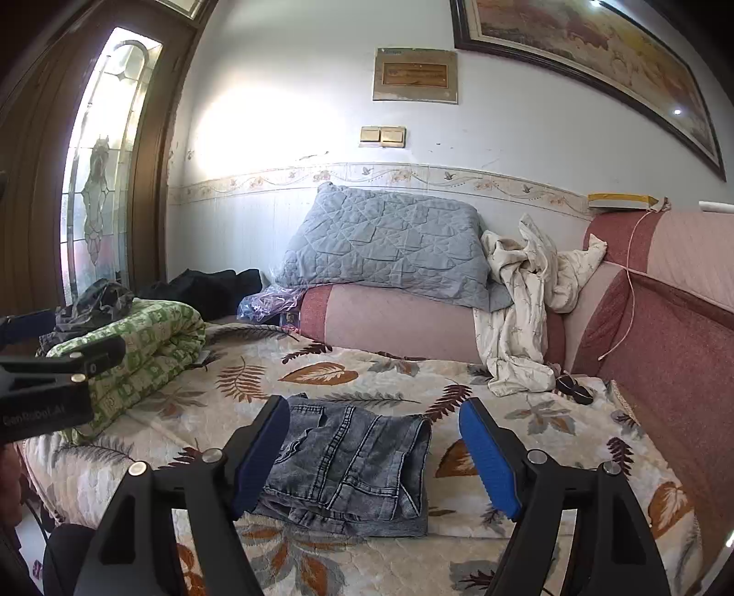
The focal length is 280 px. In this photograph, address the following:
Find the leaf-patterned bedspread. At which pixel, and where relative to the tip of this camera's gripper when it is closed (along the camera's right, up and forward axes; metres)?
(390, 371), offset (0.043, -0.080, 0.553)

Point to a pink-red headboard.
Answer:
(665,348)

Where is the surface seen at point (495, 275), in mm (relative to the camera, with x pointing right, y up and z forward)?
(342, 135, 726)

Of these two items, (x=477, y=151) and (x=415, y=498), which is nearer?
(x=415, y=498)

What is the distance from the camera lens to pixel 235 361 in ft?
2.097

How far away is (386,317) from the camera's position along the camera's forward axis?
0.768 m

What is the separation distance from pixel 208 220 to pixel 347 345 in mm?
935

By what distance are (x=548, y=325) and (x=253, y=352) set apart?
833 millimetres

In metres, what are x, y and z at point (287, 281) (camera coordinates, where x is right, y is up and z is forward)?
(-0.256, 0.128, 0.818)

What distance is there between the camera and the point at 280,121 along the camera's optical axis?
0.918 metres

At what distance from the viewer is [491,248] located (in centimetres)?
73.8

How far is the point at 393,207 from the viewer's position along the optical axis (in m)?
0.831

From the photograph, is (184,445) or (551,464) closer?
(551,464)

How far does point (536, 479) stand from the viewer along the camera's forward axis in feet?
0.204

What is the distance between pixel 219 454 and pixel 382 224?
31.40 inches

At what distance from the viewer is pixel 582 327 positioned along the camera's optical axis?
68.2 centimetres

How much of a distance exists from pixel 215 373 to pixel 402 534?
52.1cm

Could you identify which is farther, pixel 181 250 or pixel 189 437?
pixel 181 250

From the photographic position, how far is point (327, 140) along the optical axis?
919 mm
